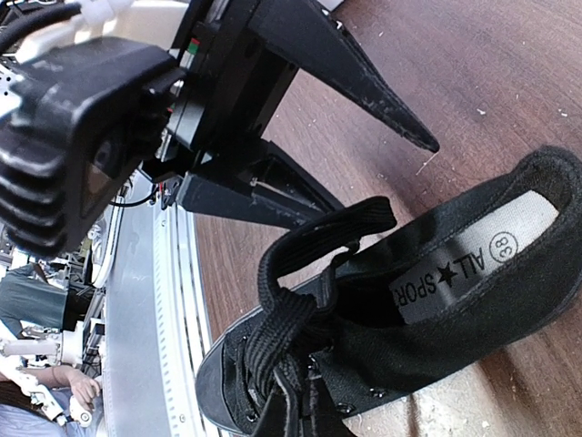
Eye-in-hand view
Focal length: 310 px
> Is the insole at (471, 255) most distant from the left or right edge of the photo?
Left.
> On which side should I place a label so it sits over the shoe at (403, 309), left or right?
Right.
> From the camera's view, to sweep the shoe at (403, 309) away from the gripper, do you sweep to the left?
No.
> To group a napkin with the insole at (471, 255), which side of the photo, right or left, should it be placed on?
Right.
